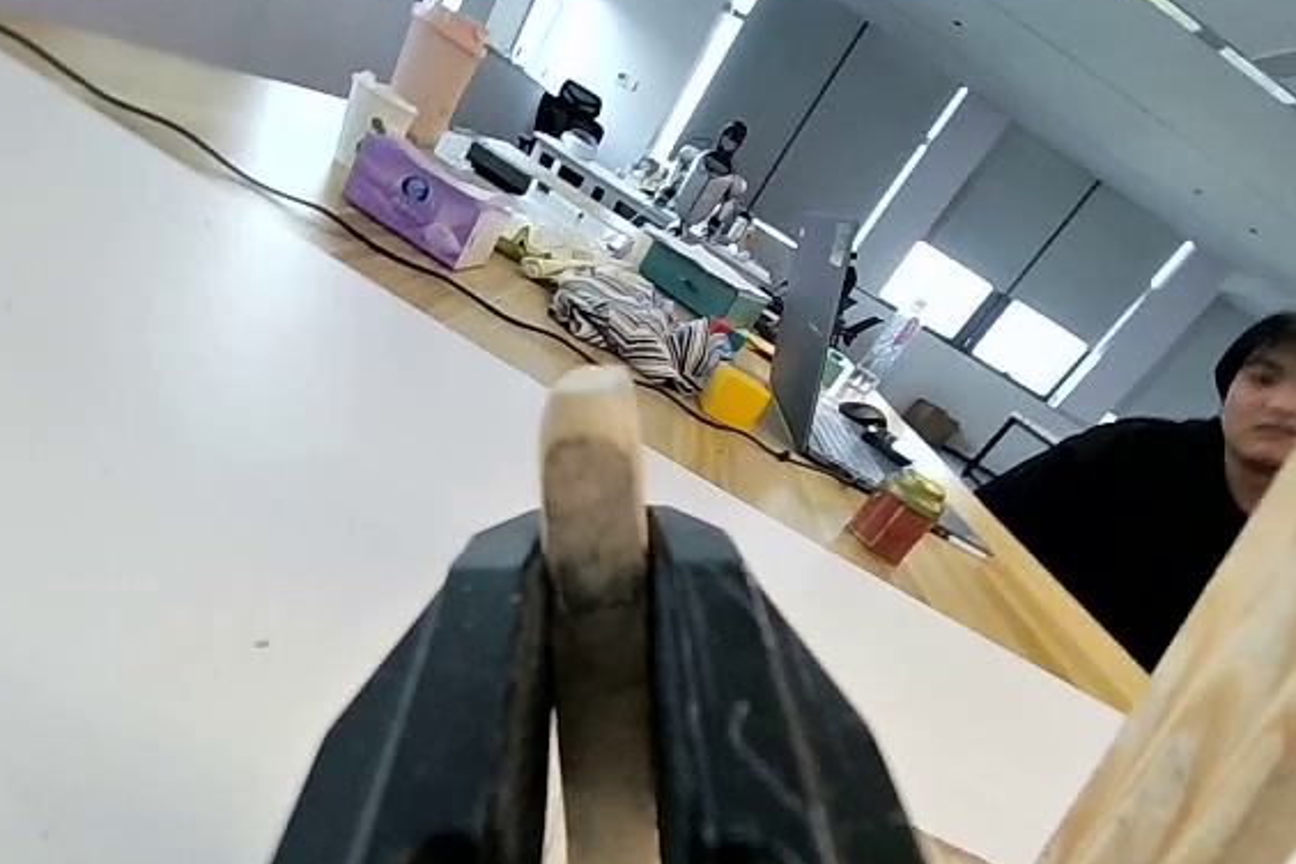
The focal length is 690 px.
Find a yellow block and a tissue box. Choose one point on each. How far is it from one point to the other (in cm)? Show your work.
Yellow block: pixel (734, 396), depth ~ 68.3 cm
Tissue box: pixel (396, 187), depth ~ 62.9 cm
Difference across the image ~ 36.7 cm
Depth difference = 68.3 - 62.9 = 5.4 cm
Distance = sqrt(difference across the image**2 + depth difference**2) = sqrt(36.7**2 + 5.4**2) = 37.1 cm
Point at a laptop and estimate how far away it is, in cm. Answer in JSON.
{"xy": [816, 428], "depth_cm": 78.9}
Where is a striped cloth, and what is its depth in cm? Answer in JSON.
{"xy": [612, 309], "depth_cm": 70.0}
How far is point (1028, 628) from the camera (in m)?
0.603
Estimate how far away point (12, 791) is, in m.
0.132
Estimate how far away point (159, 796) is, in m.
0.145
